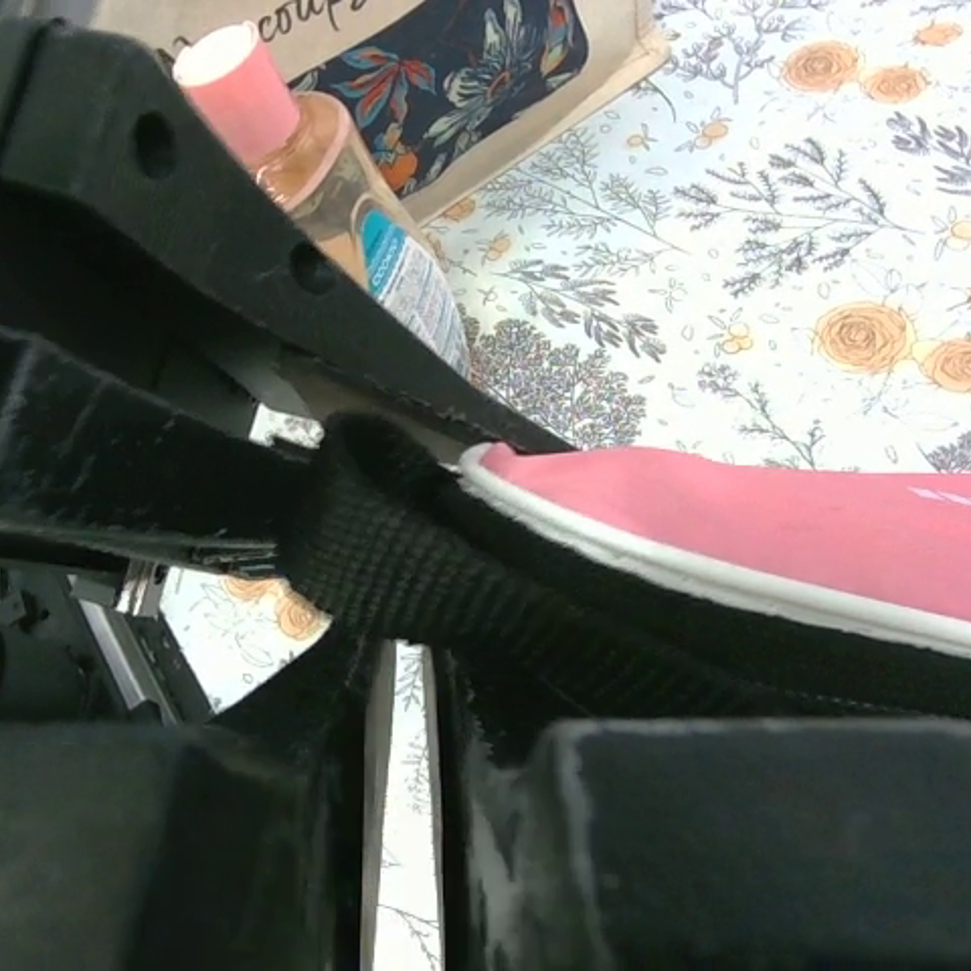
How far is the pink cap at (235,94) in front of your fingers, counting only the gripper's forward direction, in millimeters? Something like 173 mm.
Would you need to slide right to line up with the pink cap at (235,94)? no
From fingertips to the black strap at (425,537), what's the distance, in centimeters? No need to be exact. roughly 6 cm
